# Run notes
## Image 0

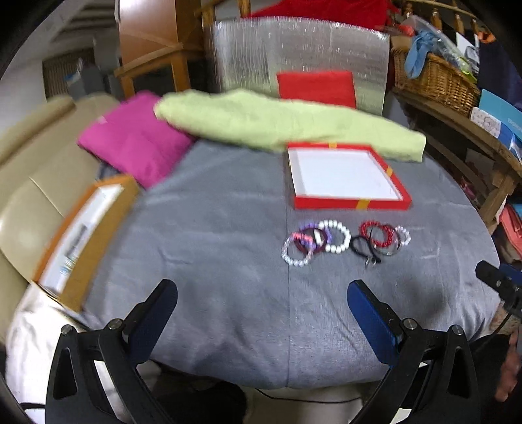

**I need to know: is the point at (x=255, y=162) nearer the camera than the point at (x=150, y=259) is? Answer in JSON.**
{"result": false}

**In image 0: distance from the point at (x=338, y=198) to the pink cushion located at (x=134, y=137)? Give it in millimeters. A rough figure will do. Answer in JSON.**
{"result_mm": 574}

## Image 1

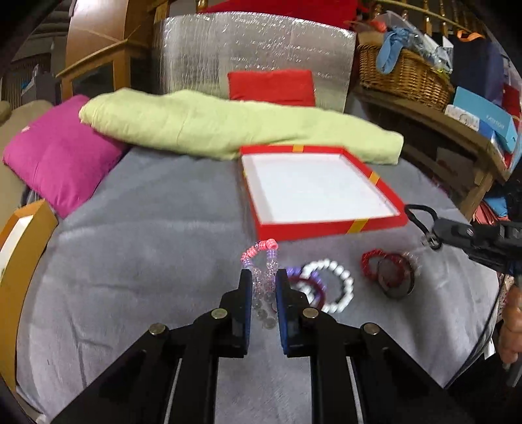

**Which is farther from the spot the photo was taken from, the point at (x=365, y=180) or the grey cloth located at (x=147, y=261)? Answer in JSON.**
{"result": "point at (x=365, y=180)"}

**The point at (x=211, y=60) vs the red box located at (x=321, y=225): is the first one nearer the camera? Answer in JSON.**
{"result": false}

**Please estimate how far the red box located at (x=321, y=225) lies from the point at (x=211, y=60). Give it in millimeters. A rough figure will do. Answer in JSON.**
{"result_mm": 970}

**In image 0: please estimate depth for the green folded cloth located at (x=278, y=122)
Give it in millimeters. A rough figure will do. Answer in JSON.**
{"result_mm": 532}

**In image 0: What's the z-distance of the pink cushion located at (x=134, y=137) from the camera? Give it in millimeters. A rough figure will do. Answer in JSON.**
{"result_mm": 468}

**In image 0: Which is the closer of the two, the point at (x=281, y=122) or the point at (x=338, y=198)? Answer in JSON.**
{"result": "point at (x=338, y=198)"}

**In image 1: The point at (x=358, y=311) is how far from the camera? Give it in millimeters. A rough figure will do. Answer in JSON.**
{"result_mm": 178}

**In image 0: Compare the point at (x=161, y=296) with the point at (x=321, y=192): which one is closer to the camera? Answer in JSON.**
{"result": "point at (x=161, y=296)"}

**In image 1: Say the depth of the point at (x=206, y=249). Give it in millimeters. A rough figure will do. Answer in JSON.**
{"result_mm": 236}

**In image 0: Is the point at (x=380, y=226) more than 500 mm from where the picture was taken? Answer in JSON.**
{"result": false}

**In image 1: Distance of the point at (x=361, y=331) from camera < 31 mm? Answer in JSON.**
{"result": false}

